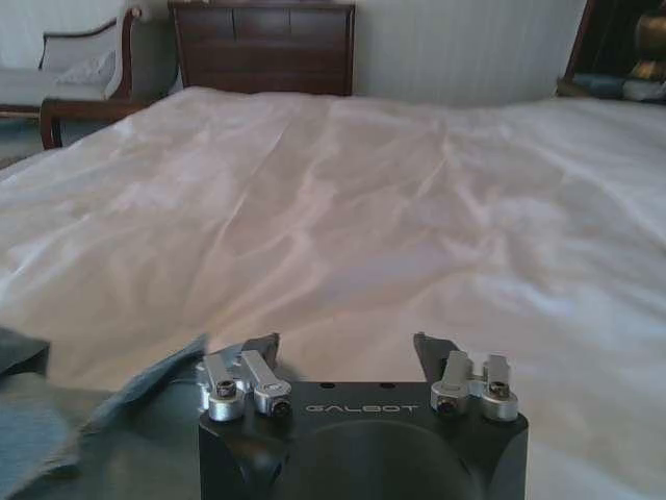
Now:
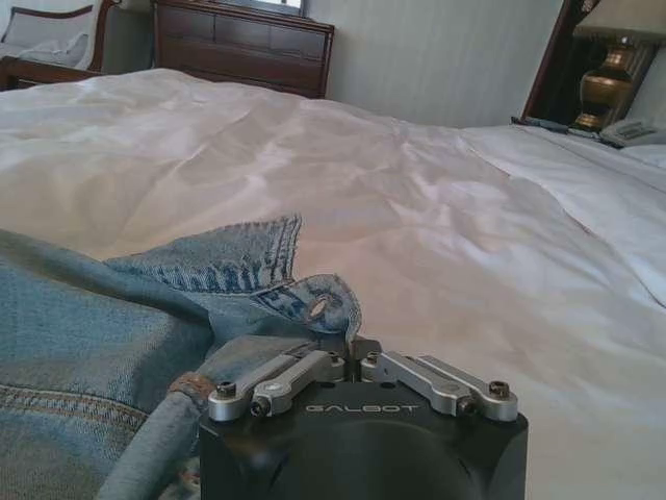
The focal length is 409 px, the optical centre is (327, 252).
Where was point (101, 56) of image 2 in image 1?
[130, 73]
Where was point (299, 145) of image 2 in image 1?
[337, 170]
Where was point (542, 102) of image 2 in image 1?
[589, 47]
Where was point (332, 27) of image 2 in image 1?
[353, 5]
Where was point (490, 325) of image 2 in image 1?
[565, 401]
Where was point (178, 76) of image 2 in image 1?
[207, 97]
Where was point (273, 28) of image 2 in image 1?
[292, 15]
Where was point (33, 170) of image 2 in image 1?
[92, 262]
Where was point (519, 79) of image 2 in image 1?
[562, 27]
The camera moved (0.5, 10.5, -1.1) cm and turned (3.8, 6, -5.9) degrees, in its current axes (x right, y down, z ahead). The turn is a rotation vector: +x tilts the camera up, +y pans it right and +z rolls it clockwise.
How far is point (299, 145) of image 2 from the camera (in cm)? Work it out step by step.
Same point in image 1: (337, 170)
Lens distortion: small
Corrected for the turn = (337, 170) rotated by (-3.8, -6, 5.9) degrees = (301, 197)
Disparity in y = 197 - 145 = 52 px
Pixels from centre = 197 - 252 = -55 px
Depth = (focal length × move down - pixels from centre × move ahead) / disparity = (409 × 10.5 - (-55) × (-1.1)) / 52 = (4294.5 - 60.5) / 52 = 4234 / 52 = 81.4 cm
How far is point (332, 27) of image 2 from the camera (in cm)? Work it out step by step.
Same point in image 1: (353, 5)
Lens distortion: small
Corrected for the turn = (353, 5) rotated by (-3.8, -6, 5.9) degrees = (333, 43)
Disparity in y = 43 - 27 = 16 px
Pixels from centre = 43 - 252 = -209 px
Depth = (focal length × move down - pixels from centre × move ahead) / disparity = (409 × 10.5 - (-209) × (-1.1)) / 16 = (4294.5 - 229.9) / 16 = 4064.6 / 16 = 254.0 cm
